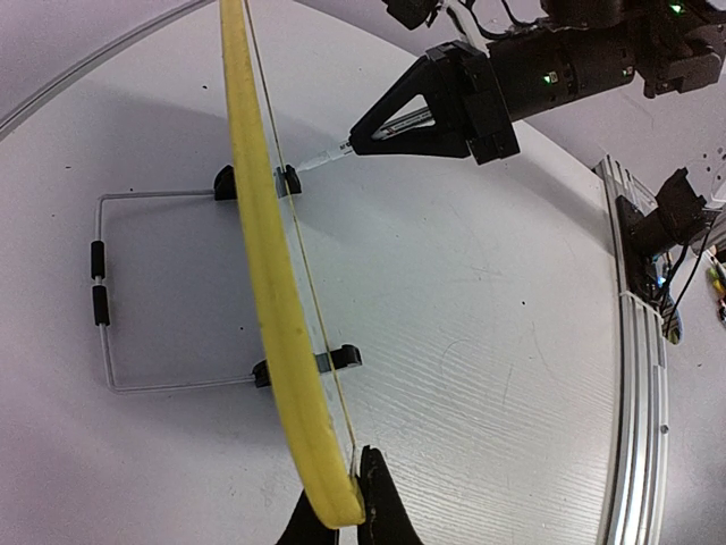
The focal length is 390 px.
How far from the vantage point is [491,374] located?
30.7 centimetres

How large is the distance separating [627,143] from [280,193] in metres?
0.61

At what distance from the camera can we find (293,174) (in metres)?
0.32

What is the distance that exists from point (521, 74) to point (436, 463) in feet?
0.88

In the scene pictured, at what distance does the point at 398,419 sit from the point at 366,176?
8.91 inches

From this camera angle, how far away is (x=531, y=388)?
1.026 ft

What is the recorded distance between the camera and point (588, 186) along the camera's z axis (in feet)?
1.74

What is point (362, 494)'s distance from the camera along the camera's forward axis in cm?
6.9

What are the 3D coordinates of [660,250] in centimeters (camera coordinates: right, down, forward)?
(44.3, -2.2, 43.5)

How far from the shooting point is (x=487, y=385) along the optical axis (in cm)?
30.0

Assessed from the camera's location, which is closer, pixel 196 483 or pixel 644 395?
pixel 196 483

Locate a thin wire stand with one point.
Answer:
(101,304)

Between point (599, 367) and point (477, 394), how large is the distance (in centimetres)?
17.8

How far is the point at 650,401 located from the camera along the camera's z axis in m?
0.34

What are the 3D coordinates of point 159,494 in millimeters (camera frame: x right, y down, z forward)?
(-120, 141, 189)

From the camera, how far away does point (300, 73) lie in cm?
42.7

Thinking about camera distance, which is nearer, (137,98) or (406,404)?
(406,404)

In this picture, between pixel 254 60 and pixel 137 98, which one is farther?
pixel 254 60
